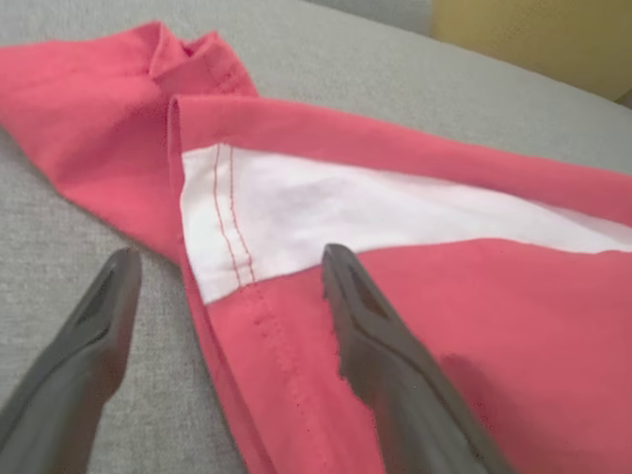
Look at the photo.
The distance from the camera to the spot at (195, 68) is 136 millimetres.
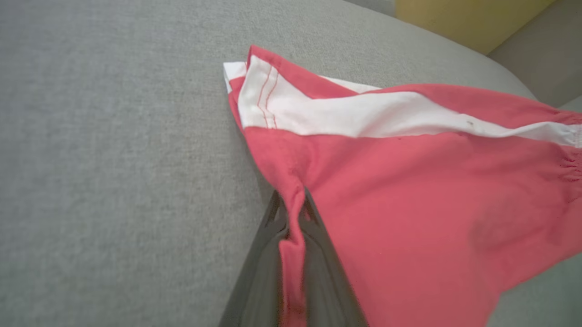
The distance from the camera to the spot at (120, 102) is 111 millimetres.
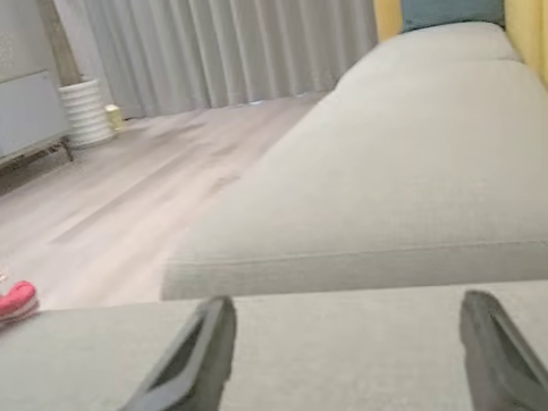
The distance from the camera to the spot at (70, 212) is 2305 millimetres.
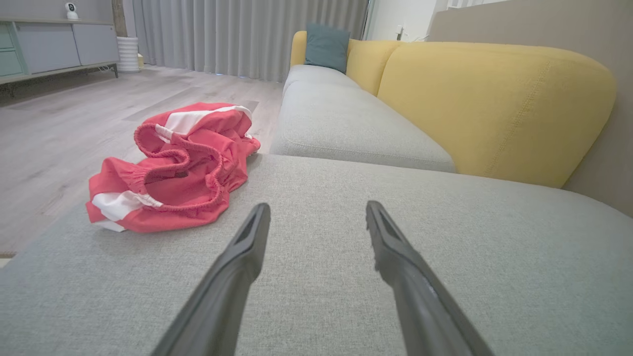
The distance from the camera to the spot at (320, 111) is 850 millimetres.
